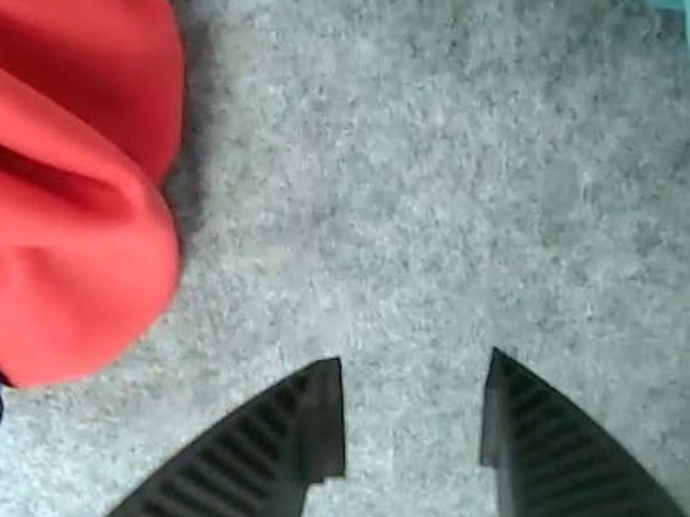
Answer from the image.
Input: Would you say the spot at pixel (275,139) or the red shirt at (5,116) is farther from the camera?
Output: the spot at pixel (275,139)
Input: Would you say the spot at pixel (371,174) or the spot at pixel (159,11) is farther from the camera?
Output: the spot at pixel (371,174)
Input: What's the distance from my viewpoint to the spot at pixel (523,261)?
Output: 203mm
Input: How far are the red shirt at (5,116) and the spot at pixel (371,174) from each other?
Output: 89mm
